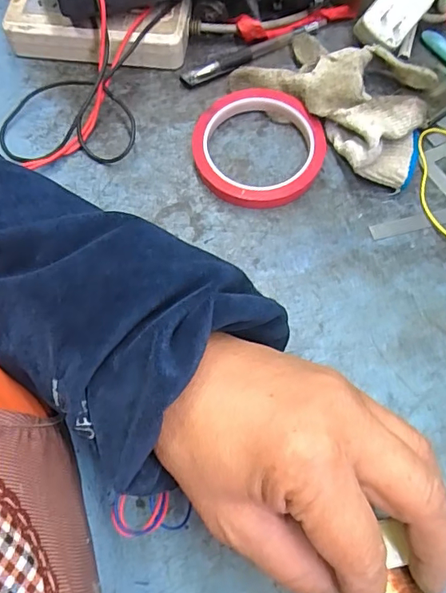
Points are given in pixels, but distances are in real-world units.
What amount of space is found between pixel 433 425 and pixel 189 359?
0.18m

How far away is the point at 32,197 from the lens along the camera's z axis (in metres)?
0.28

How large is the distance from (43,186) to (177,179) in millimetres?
110

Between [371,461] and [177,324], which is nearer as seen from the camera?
[371,461]

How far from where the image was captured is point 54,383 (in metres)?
0.22

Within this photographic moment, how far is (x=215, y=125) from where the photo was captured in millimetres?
381

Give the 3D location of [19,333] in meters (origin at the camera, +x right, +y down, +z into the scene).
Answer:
(-0.092, 0.017, 0.222)

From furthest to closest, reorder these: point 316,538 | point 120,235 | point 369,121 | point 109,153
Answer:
point 109,153
point 369,121
point 120,235
point 316,538

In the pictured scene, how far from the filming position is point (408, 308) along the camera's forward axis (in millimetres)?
333

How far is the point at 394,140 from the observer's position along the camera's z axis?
0.35 metres

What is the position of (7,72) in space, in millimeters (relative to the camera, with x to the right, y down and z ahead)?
(-187, -195, 411)

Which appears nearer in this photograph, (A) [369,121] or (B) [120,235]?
(B) [120,235]

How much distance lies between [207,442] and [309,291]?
0.16m

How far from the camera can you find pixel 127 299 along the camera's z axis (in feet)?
0.72

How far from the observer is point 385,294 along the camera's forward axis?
336mm

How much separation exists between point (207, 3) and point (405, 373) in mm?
329

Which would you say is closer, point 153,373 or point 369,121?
point 153,373

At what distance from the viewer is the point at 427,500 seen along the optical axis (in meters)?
0.19

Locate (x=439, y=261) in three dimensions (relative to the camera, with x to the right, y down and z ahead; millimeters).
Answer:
(151, -25, 345)

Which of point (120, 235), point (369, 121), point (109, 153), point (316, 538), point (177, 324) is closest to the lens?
point (316, 538)

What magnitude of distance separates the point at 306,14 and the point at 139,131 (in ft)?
0.61

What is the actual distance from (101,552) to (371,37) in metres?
0.41

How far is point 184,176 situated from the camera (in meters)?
0.37
